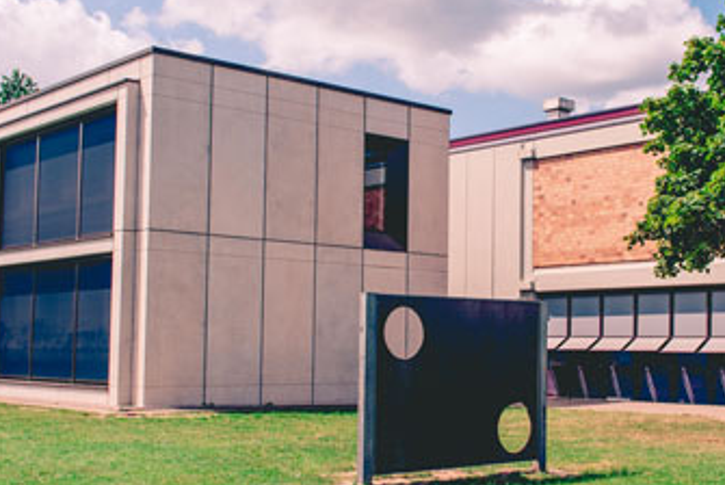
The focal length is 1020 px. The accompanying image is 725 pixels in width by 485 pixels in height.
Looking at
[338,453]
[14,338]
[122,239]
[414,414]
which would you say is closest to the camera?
[414,414]

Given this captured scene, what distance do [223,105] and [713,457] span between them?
15636 mm

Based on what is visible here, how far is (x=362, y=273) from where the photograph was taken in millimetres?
27597

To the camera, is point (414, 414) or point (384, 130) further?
point (384, 130)

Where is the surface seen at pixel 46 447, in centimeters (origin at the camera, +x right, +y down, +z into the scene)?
(-452, 297, 1534)

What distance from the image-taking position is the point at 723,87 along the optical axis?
62.3 feet

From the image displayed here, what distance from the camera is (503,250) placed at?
103 ft

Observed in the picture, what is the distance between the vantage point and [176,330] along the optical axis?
24.3m

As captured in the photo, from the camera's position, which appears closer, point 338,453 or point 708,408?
point 338,453

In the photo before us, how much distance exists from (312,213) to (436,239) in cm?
425

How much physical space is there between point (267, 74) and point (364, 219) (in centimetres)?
484

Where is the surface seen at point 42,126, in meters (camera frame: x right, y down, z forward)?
(-8.34, -3.02, 28.30)

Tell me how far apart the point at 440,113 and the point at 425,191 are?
2.33m

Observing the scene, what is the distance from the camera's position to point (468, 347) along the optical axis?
1223 cm

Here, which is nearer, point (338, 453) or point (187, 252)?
point (338, 453)

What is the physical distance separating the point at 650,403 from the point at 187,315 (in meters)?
12.2

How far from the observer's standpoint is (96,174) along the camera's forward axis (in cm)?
2627

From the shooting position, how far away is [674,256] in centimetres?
1942

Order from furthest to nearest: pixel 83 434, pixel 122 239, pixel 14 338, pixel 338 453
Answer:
pixel 14 338 → pixel 122 239 → pixel 83 434 → pixel 338 453

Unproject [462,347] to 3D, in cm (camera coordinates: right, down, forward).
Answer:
(120, 126, 1216)

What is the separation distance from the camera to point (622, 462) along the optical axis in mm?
13520

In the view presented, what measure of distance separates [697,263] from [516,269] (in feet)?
39.5

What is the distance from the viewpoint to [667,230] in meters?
19.0
